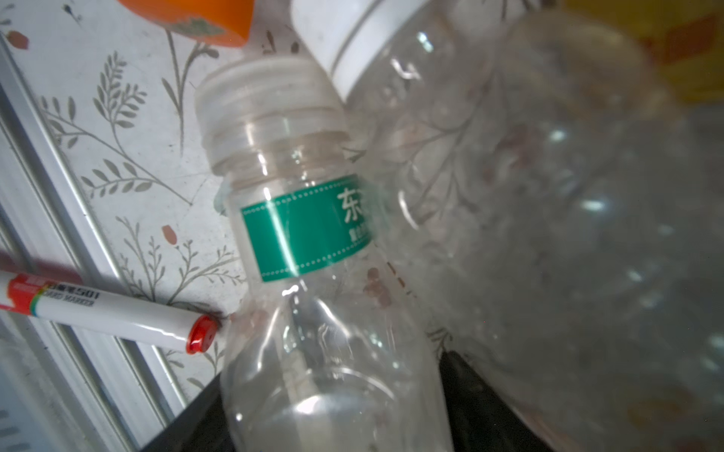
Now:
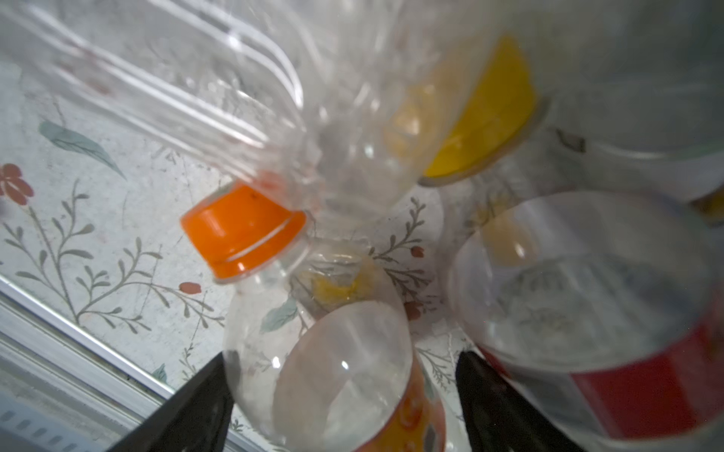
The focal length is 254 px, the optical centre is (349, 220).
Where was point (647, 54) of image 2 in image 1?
out of view
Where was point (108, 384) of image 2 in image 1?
out of view
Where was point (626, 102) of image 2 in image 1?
out of view
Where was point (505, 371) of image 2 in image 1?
moved
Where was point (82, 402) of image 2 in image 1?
out of view
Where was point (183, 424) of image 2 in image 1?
on the gripper
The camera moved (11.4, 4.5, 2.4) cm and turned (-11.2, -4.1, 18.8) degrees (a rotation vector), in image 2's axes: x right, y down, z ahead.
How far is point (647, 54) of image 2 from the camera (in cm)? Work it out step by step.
Same point in image 1: out of view, so can't triangulate
Depth ≈ 8.1 cm
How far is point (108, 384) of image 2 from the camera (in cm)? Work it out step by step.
Same point in image 1: out of view, so can't triangulate
Depth ≈ 15.8 cm
